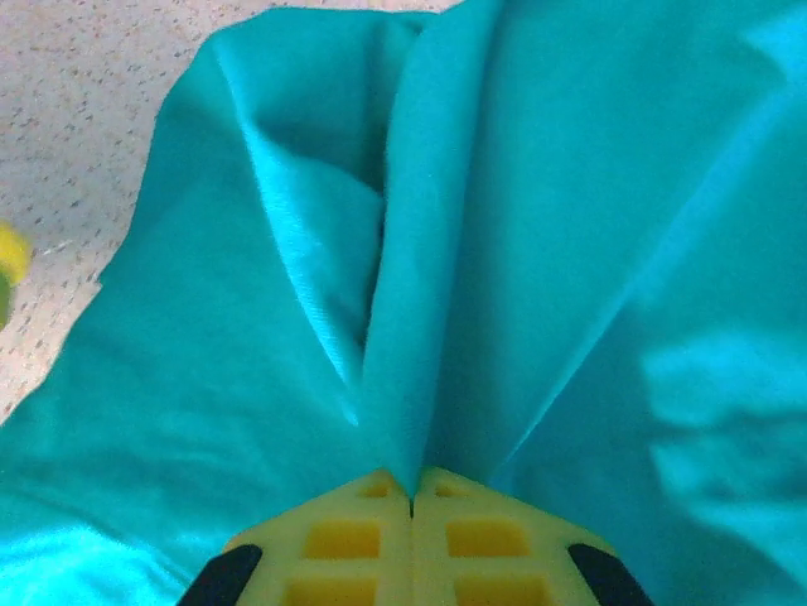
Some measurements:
Left or right of the claw is the teal cloth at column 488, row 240? Reply in plain English.
=> Confirmed: right.
Can you tell how far the teal cloth is from the camera? A rough figure will do. Reply in plain English.
=> 5 inches.
What vertical offset, in the gripper frame, lies between the teal cloth and the gripper's approach axis? A rough figure will do. Reply in plain English.
=> Estimate: 1 inch up.
